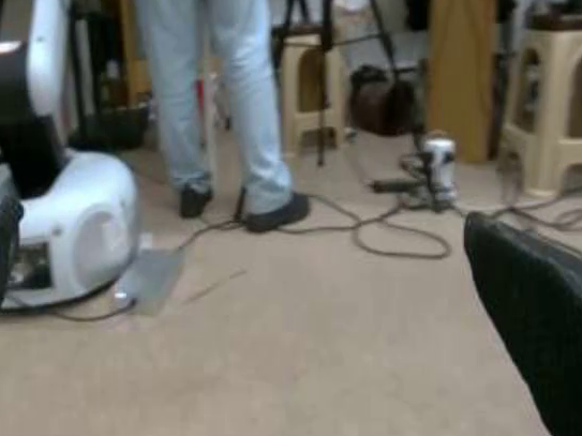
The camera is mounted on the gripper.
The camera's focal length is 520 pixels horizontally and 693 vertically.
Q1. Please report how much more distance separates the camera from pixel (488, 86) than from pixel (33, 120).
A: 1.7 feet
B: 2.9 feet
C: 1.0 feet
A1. B

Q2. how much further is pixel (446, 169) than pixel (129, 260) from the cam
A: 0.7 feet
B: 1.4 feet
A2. B

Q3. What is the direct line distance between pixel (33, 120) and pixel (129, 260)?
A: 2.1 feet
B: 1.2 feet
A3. B

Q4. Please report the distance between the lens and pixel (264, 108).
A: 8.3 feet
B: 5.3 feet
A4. B

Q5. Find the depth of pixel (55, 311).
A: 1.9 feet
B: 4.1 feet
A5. B

